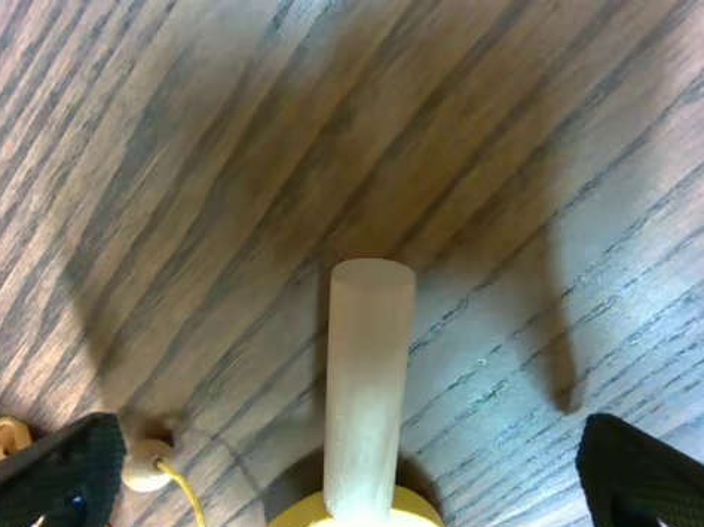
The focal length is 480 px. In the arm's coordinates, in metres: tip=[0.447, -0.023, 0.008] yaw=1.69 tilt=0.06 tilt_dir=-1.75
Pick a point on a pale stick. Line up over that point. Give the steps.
Pale stick: pixel (366, 373)
Where the gripper would land: (342, 442)
Gap right in the image ≈ 0.004 m
Gap up in the image ≈ 0.018 m
Image right, in the arm's axes = (cos(yaw), sin(yaw)) = (cos(1.69), sin(1.69)) = (-0.119, 0.993)
Image up, in the arm's axes = (-sin(yaw), cos(yaw)) = (-0.993, -0.119)
Move = gap right × image right + gap up × image up = 0.004 × (-0.119, 0.993) + 0.018 × (-0.993, -0.119) = (-0.018, 0.002) m
Target = tip + move = (0.447, -0.023) + (-0.018, 0.002) = (0.429, -0.021) m
Distance to move = √((-0.018)² + 0.002²) = 0.018 m
Lined up before the move (within 0.02 m)? 0.018 < 0.02, so yes
